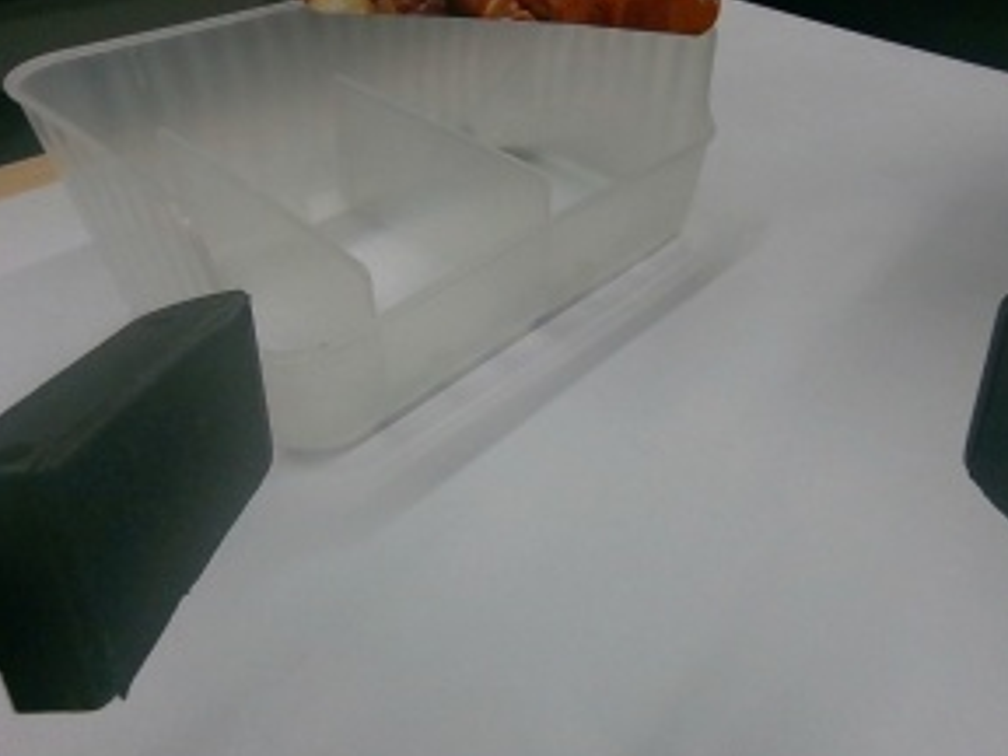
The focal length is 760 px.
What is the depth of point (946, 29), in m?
0.756
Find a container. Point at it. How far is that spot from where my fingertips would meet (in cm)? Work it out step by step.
Where the fingertips would meet: pixel (635, 360), depth ≈ 11.2 cm
Container: pixel (411, 173), depth ≈ 31.0 cm
Forward = object depth - fingertip depth = 31.0 - 11.2 = 19.8 cm
Right of the fingertips ≈ -7.4 cm
Down from the fingertips ≈ -7.3 cm
Total distance = √(forward² + right² + down²) = √(19.8² + (-7.4)² + (-7.3)²) = 22.4 cm
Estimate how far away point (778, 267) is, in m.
0.341
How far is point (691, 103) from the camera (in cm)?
33.5
